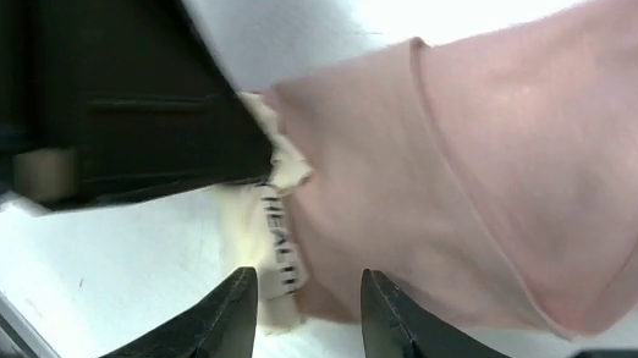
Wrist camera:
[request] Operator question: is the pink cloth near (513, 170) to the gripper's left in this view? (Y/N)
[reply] N.
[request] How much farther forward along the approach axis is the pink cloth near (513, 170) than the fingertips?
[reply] About 0.016 m.
